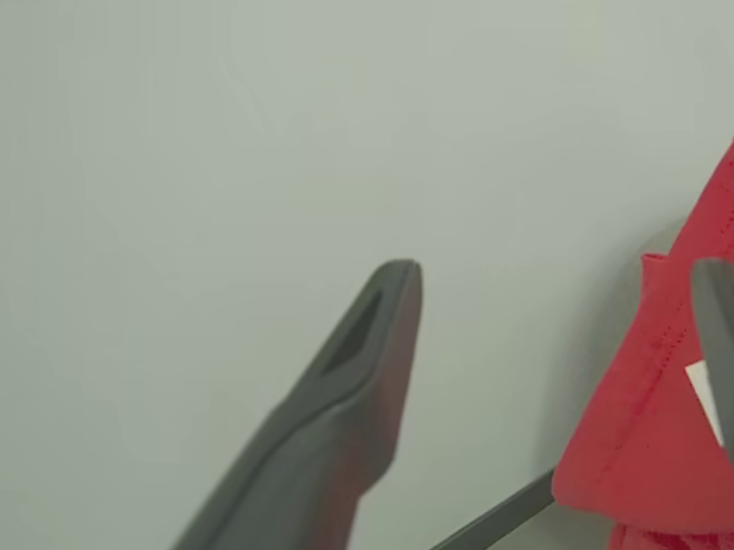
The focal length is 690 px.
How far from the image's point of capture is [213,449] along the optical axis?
54.7cm

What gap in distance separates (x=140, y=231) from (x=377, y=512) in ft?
1.090

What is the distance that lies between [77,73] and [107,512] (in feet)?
0.946

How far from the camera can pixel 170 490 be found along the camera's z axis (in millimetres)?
545

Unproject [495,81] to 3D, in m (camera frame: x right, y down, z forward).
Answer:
(0.097, -0.152, 0.529)

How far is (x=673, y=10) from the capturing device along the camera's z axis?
57.9 centimetres

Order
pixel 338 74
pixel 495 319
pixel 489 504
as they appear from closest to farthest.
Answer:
pixel 338 74 → pixel 495 319 → pixel 489 504

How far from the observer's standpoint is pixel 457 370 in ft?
2.076

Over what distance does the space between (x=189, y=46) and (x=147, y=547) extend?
1.134 feet

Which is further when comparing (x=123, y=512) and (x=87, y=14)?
(x=123, y=512)

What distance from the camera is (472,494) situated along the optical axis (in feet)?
2.323

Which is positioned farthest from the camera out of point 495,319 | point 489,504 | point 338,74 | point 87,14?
point 489,504

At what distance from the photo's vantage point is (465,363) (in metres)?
0.635

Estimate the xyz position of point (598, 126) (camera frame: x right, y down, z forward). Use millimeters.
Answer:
(207, -134, 597)

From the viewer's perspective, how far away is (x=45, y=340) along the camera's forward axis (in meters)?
0.466

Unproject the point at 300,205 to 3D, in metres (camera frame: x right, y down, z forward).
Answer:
(-0.044, -0.049, 0.502)

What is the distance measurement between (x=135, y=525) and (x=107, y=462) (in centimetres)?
5.8

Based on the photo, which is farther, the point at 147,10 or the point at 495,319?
the point at 495,319

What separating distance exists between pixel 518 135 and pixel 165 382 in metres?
0.312

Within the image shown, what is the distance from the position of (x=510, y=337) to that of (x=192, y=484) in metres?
0.279

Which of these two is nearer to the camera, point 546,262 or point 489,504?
point 546,262

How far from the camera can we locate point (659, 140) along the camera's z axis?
641 mm

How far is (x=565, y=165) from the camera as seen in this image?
598mm
